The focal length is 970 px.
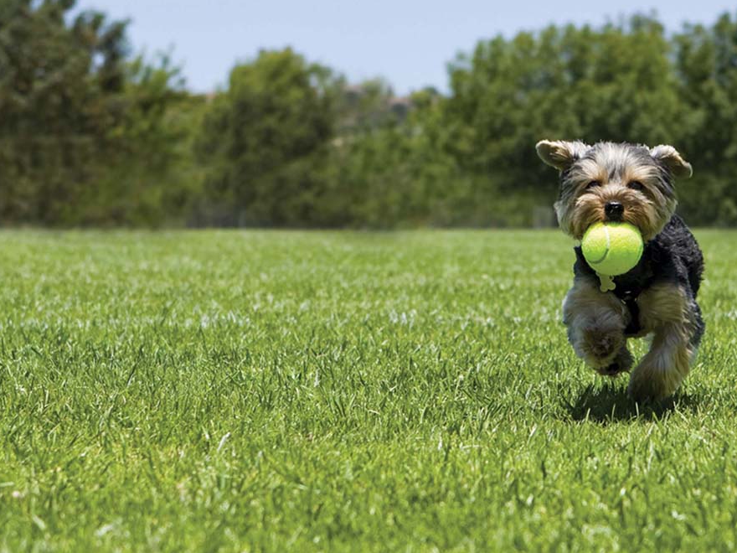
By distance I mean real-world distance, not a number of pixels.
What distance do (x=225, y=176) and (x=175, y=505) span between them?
62.5 metres

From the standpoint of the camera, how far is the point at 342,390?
5790 mm

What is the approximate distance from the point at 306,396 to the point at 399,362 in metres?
1.20

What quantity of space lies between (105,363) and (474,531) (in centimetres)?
363

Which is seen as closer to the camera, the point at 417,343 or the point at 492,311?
the point at 417,343

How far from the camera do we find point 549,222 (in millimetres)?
64496

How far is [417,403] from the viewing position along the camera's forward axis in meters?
5.53

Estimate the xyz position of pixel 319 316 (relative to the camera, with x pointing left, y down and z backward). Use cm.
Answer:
(45, 37, -895)

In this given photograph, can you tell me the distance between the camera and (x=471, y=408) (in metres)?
5.52

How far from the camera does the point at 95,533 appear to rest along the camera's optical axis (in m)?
3.39

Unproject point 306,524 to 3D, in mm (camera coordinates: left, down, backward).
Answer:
(231, 919, -3577)

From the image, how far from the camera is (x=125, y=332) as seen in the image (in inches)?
303

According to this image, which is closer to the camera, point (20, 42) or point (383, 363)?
point (383, 363)

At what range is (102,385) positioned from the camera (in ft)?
19.0

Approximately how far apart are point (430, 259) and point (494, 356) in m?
11.4

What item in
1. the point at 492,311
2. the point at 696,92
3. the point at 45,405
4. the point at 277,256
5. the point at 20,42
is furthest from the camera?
the point at 696,92

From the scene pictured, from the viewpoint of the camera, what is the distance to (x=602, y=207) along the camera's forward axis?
533cm

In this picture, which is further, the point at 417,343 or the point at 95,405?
the point at 417,343

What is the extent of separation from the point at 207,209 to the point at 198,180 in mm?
2318

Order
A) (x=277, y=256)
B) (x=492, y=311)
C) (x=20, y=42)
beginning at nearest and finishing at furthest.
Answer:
(x=492, y=311) → (x=277, y=256) → (x=20, y=42)

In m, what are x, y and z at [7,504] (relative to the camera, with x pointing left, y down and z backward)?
(1.41, 0.89, -3.73)

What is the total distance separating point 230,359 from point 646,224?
292cm

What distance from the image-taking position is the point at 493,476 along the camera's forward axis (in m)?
4.18
